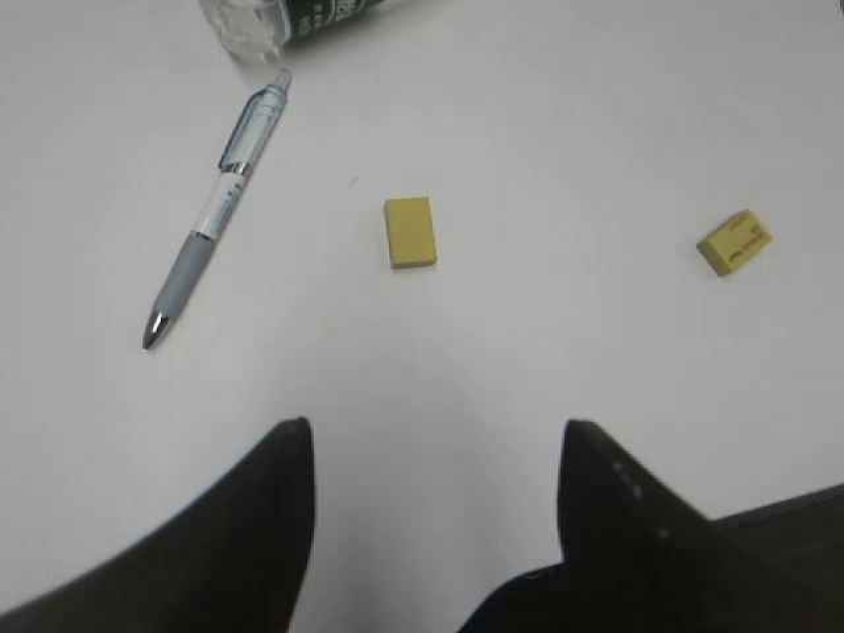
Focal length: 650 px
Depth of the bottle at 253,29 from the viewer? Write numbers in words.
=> thirty centimetres
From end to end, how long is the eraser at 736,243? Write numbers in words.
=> three centimetres
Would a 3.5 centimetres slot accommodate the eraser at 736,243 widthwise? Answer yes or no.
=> yes
